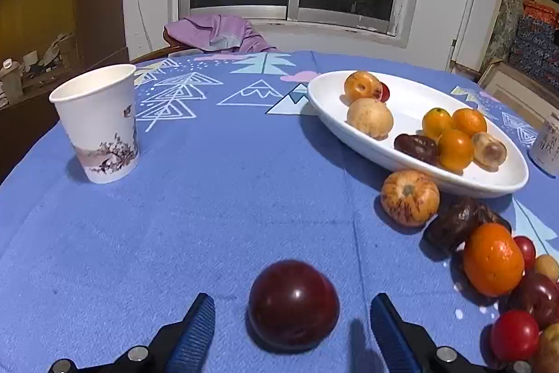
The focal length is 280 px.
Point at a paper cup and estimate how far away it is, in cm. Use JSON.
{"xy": [97, 123], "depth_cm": 15.6}
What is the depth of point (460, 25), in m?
1.006
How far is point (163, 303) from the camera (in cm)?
13.3
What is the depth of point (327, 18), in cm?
111.7
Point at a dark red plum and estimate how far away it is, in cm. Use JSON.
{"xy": [294, 304], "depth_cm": 10.6}
